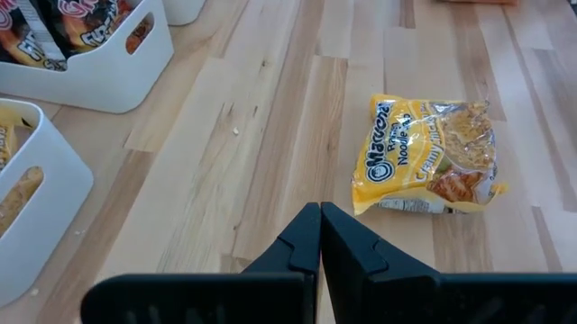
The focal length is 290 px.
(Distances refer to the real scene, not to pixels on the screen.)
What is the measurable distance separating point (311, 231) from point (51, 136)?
0.23m

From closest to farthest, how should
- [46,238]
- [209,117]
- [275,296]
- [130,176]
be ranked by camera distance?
[275,296] < [46,238] < [130,176] < [209,117]

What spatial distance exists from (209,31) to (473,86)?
340mm

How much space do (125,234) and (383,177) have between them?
0.719 feet

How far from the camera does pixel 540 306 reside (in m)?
0.04

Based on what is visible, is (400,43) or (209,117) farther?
(400,43)

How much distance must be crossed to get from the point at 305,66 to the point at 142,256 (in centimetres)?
26.7

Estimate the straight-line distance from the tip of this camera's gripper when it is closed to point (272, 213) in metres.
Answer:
0.15

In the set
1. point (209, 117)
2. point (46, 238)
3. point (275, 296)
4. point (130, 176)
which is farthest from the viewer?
point (209, 117)

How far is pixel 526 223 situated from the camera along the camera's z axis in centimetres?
25.2

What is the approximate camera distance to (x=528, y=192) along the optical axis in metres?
0.27

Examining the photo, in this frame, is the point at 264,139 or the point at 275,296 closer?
the point at 275,296

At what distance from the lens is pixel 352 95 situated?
0.33 meters

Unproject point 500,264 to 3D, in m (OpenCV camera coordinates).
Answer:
(0.169, 0.081, 0.233)

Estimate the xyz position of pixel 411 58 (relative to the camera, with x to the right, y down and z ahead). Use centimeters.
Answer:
(15.2, -13.5, 36.6)

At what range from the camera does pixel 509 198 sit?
0.27 metres

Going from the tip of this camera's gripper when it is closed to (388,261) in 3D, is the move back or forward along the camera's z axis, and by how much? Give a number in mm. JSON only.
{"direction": "back", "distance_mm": 47}

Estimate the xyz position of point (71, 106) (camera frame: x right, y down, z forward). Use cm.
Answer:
(-24.0, -6.4, 31.6)

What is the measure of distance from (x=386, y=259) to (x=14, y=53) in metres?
0.36

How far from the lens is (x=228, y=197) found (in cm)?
26.2

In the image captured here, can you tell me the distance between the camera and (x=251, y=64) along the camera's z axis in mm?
357

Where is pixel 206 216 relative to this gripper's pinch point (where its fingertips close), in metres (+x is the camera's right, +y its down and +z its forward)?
(-0.084, 0.026, 0.143)

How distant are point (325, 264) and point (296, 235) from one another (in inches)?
0.82

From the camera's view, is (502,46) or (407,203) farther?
(502,46)

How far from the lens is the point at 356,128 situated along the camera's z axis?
305mm

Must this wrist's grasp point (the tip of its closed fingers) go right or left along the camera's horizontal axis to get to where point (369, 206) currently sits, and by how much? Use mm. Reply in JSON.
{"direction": "right", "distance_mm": 52}

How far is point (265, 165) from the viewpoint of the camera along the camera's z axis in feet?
0.92
